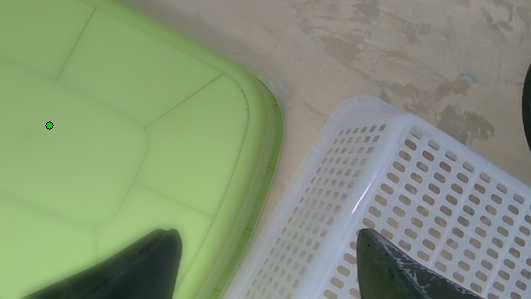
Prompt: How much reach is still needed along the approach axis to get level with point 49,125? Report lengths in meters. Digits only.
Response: 0.146

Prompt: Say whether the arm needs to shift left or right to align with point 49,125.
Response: left

